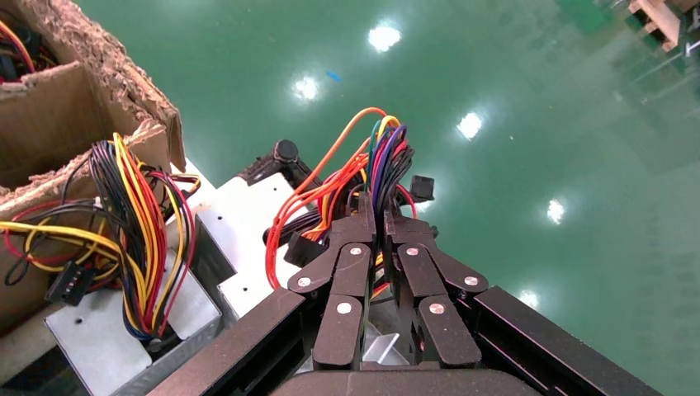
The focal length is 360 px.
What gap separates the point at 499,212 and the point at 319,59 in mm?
1239

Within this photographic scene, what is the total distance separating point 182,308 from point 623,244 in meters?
2.775

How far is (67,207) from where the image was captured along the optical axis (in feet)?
0.741

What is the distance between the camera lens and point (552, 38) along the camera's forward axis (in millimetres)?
3195

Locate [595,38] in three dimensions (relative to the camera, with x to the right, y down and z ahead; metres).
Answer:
(2.489, -1.678, 3.650)

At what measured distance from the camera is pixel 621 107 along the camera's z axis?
126.33 inches

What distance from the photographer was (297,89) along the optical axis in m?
1.679

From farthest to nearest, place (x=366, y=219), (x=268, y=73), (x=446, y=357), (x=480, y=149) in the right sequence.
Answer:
1. (x=480, y=149)
2. (x=268, y=73)
3. (x=366, y=219)
4. (x=446, y=357)

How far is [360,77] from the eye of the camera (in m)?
1.898

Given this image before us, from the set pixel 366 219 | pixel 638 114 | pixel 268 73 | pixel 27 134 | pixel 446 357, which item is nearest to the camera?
pixel 446 357

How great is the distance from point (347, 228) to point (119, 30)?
1707 mm

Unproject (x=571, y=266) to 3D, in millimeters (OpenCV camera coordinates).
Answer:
(1226, 364, 2002)

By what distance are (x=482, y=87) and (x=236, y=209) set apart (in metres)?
2.395

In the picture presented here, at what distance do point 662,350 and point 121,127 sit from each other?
276.5cm

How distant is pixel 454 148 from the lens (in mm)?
1993

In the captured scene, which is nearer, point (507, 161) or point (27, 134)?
point (27, 134)

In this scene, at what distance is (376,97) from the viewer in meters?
1.887

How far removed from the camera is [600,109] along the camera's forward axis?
3001mm

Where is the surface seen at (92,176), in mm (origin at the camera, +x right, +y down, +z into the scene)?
(-165, -16, 226)

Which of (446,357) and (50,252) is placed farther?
(50,252)

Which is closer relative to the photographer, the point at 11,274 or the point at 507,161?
the point at 11,274

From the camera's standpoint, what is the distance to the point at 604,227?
7.533 feet

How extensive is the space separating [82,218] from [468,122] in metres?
2.149
